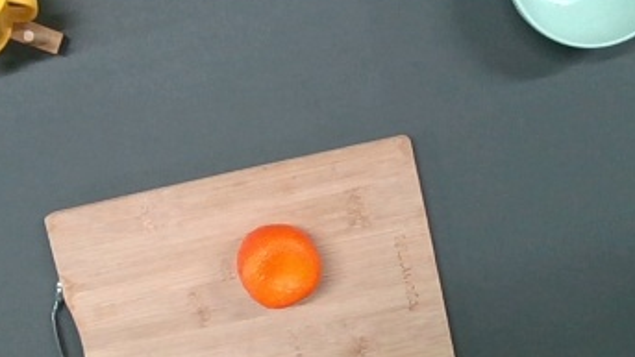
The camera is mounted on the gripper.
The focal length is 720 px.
I'm wondering whether the orange is less wide than 200mm. Answer: yes
So how far is the orange at (278, 265) from the wooden cutting board at (206, 352), in millimeters? Roughly is fine. Answer: ~127mm
